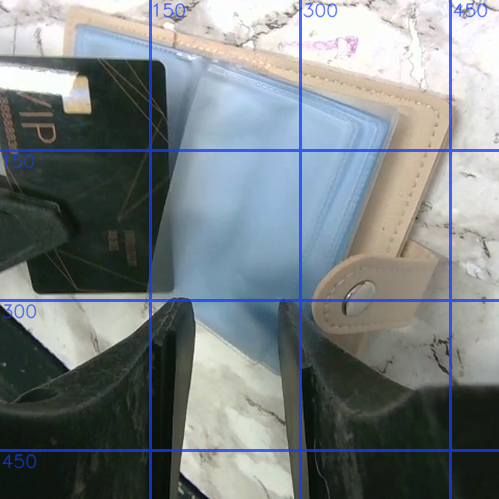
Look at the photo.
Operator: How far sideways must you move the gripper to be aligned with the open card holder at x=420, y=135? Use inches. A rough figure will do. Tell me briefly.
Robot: Around 2 inches right.
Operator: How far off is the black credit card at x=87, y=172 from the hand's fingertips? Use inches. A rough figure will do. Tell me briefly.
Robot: The fingertips are 3 inches from the black credit card at x=87, y=172.
